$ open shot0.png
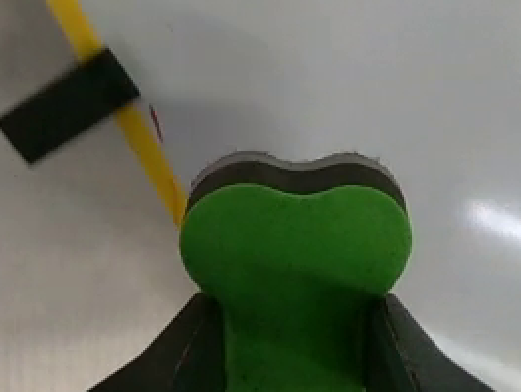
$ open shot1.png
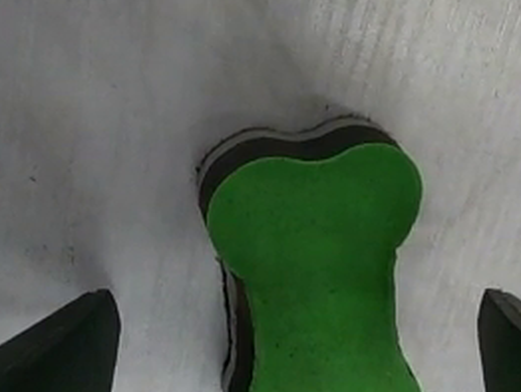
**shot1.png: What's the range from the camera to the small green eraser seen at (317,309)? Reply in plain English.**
Looks like 0.147m.

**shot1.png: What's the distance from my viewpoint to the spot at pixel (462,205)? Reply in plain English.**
Roughly 0.166m.

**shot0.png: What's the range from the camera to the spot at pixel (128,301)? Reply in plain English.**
Estimated at 0.231m.

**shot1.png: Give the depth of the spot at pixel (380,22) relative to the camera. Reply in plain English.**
Looks like 0.145m.

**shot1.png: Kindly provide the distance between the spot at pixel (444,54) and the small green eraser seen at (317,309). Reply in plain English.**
Somewhere around 0.055m.

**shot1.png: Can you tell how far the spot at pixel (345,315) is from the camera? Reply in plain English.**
Estimated at 0.149m.

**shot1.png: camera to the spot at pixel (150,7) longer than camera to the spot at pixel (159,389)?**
No.

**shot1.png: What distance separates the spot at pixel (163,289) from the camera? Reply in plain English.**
About 0.160m.

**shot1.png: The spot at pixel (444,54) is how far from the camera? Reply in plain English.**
Depth: 0.150m.

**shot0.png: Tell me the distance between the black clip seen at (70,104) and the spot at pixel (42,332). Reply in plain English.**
It's about 0.068m.

